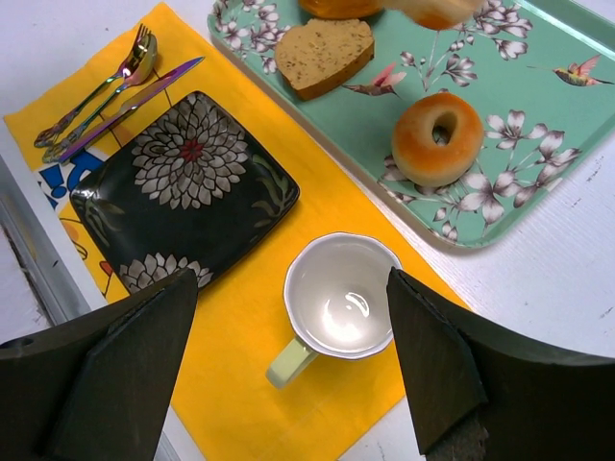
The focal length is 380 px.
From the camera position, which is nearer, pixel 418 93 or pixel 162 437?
pixel 162 437

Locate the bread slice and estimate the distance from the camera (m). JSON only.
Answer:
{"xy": [322, 54], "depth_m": 0.420}

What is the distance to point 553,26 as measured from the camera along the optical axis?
1.383 feet

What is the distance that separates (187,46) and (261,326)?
1.209 ft

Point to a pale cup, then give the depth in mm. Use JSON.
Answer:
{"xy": [341, 299], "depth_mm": 344}

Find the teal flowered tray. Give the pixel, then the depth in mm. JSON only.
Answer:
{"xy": [538, 78], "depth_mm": 402}

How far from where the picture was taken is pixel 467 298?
34.2cm

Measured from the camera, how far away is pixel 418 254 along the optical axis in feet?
1.158

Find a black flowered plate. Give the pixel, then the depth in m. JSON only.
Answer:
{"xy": [184, 187], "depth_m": 0.408}

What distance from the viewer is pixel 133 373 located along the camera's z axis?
91 mm

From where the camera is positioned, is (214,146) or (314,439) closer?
(314,439)

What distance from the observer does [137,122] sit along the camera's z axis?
455mm

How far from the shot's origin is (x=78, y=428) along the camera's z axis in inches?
2.74

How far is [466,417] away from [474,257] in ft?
0.981

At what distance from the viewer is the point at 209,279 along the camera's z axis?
361 millimetres

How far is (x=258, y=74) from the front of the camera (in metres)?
0.442

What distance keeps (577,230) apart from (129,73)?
0.529m

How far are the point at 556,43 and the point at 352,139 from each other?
0.254 m

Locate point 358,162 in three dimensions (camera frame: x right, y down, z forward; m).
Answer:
(0.053, -0.077, 0.394)

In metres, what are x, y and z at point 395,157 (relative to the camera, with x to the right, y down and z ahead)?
(0.086, -0.077, 0.371)

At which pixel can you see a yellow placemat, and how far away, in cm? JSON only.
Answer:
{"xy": [241, 318], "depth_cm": 36.0}

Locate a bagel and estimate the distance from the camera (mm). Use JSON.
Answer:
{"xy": [437, 137], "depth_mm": 386}

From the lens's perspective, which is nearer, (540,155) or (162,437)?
(162,437)
